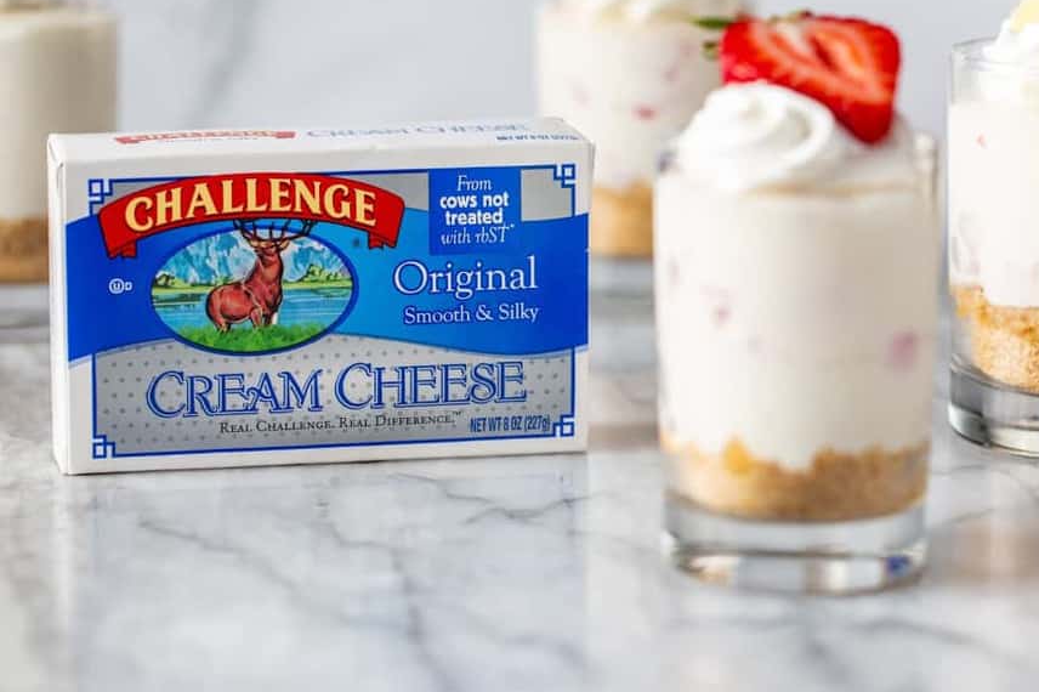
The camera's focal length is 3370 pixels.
1. depth of the sliced strawberry at (822, 64)
[metres]
roughly 0.688 metres
2. How much is the width of the clear drinking glass at (796, 378), in metres?
roughly 0.055 metres
3. How long is the blue and white packaging, as best you can tell, in metres?
roughly 0.121 metres
